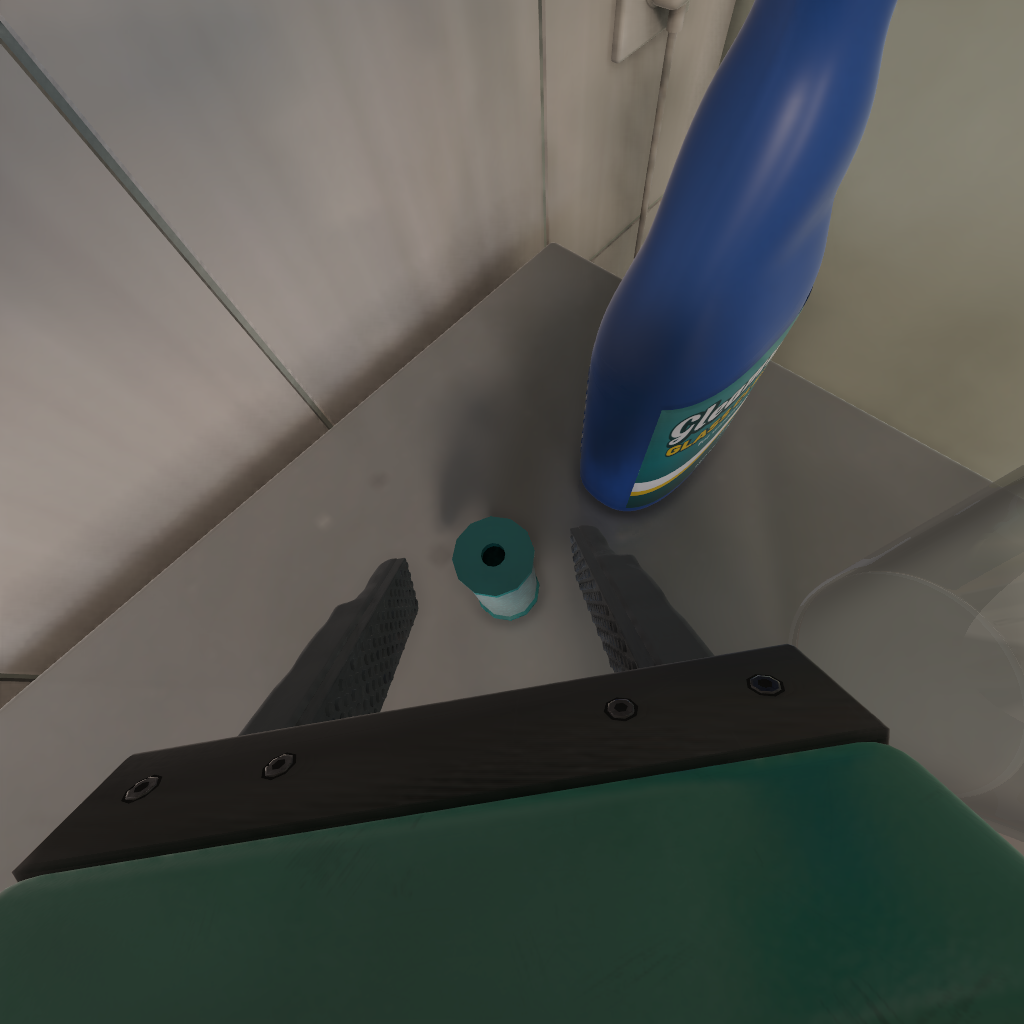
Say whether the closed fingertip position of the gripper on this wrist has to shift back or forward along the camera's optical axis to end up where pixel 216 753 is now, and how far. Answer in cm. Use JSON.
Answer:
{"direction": "back", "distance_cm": 11.4}

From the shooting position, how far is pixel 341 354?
302mm

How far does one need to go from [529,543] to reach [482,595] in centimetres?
2.8

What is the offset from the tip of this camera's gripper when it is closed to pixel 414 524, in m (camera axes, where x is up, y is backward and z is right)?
(0.016, -0.074, -0.048)

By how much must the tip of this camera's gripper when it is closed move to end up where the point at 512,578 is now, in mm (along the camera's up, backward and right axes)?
(-3, 7, 8)

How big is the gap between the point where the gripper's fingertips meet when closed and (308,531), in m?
0.137

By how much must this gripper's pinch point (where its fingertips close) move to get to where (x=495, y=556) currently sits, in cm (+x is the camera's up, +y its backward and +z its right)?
(0.5, -0.2, 0.1)

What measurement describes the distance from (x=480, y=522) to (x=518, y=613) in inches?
2.60

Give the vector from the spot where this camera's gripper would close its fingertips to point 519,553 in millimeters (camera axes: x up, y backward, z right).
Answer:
(7, 3, 11)

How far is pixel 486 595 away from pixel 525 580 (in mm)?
17

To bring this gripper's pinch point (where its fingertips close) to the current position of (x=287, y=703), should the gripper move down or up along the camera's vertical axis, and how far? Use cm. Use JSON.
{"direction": "down", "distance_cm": 1.8}

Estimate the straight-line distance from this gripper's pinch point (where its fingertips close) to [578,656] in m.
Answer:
0.074

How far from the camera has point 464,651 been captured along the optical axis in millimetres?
229

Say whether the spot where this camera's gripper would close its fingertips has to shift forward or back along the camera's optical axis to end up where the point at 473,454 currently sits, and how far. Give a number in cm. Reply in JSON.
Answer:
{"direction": "forward", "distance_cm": 8.8}

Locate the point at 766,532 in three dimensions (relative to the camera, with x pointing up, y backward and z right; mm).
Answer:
(-11, -238, 136)

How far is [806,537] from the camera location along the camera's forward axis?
0.771 feet

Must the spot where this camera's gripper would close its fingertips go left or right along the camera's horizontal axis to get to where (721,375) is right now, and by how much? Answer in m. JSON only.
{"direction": "right", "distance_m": 0.078}

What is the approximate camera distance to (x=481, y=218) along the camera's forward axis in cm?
31.8

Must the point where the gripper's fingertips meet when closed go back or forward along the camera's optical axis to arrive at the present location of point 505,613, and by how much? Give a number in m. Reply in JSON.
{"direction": "forward", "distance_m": 0.037}

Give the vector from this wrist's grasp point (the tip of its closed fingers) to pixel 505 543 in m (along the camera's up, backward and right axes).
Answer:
(0.011, 0.001, 0.005)
